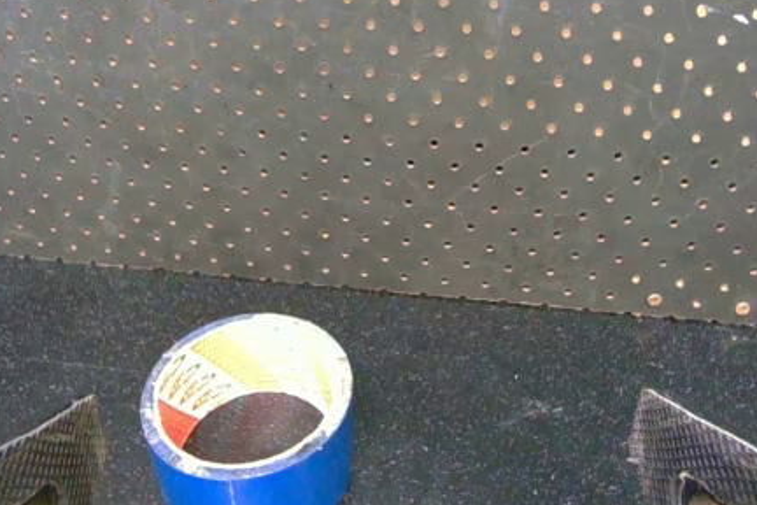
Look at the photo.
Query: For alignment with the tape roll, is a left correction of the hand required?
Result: Yes
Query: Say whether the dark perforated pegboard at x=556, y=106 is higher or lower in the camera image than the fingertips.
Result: In the camera image, the dark perforated pegboard at x=556, y=106 appears higher than the fingertips.
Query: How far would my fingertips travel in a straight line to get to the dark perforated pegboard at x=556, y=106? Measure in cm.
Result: I'd put it at 26cm.
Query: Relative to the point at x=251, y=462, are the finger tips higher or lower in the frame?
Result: In the frame, the finger tips appear higher than the point at x=251, y=462.
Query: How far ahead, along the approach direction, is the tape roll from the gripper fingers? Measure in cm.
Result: That'd be 13cm.
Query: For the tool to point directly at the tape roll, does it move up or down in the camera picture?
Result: Direction: down.
